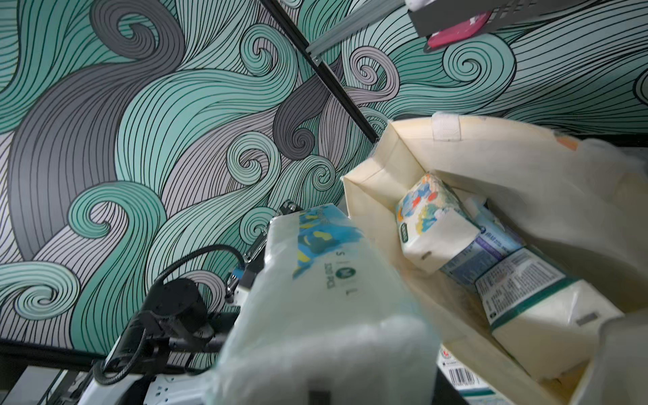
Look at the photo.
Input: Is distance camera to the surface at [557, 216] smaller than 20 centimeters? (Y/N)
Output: N.
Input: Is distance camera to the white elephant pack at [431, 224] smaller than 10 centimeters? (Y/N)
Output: N.
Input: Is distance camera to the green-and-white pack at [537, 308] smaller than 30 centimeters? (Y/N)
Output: Y.
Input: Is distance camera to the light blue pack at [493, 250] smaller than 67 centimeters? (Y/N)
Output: Y.
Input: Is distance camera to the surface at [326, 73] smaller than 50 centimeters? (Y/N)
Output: N.
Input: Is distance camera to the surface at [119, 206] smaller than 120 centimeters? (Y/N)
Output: Y.
